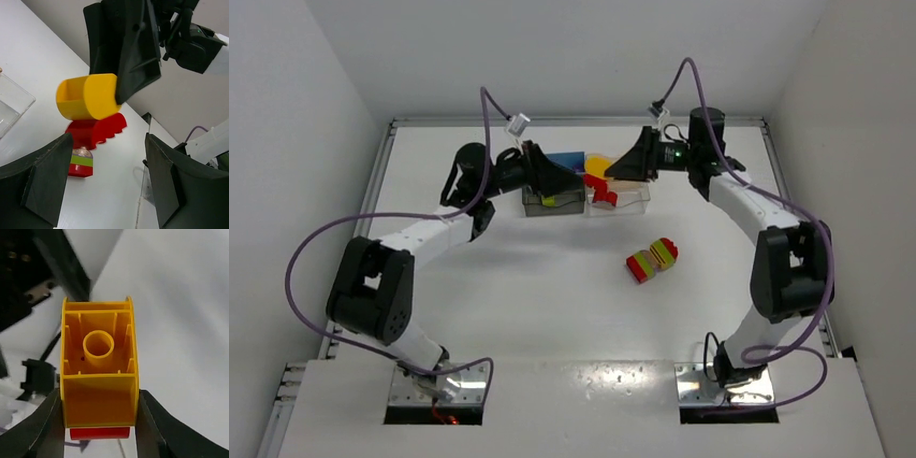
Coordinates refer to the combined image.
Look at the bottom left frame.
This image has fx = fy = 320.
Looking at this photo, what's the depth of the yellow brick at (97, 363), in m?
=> 0.139m.
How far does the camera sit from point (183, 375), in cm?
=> 47.1cm.
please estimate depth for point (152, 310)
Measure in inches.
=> 22.6in.
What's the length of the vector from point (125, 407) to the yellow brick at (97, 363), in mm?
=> 23mm.
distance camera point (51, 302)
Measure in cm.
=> 94.5cm.
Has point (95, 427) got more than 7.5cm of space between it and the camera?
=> Yes.
